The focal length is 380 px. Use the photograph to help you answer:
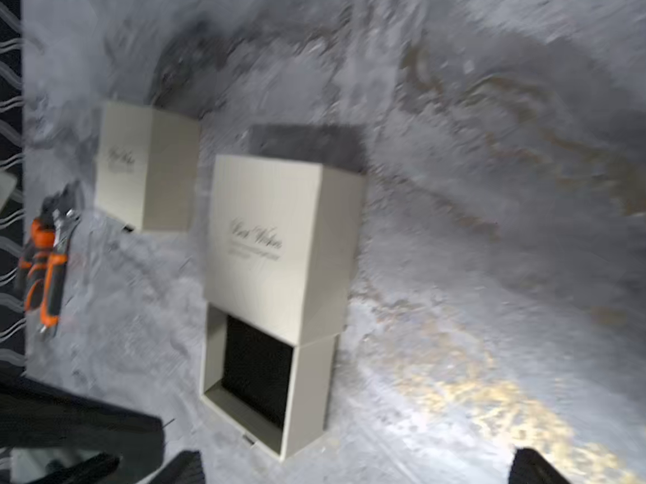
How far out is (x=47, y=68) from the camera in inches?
20.16

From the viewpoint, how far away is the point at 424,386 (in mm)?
170

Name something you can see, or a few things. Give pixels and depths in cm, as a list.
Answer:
- box [283,255]: 18.2 cm

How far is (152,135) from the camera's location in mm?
267

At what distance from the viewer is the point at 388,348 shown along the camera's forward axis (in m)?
0.18

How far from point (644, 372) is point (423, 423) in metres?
0.09

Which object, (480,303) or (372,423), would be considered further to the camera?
(372,423)

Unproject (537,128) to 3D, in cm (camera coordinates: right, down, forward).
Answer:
(8.3, -4.1, 14.0)

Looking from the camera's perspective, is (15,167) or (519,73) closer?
(519,73)

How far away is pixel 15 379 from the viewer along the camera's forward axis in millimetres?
152

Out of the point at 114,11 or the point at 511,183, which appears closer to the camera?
the point at 511,183

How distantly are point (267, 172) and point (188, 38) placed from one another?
17.4 cm

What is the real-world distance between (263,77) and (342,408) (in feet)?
0.63

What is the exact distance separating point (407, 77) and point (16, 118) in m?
0.70

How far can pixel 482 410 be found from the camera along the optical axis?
151 millimetres

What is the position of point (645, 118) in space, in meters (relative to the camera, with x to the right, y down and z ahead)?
(0.109, -0.039, 0.117)

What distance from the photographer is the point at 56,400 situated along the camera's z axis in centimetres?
14.3

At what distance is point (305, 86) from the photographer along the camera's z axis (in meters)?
0.22
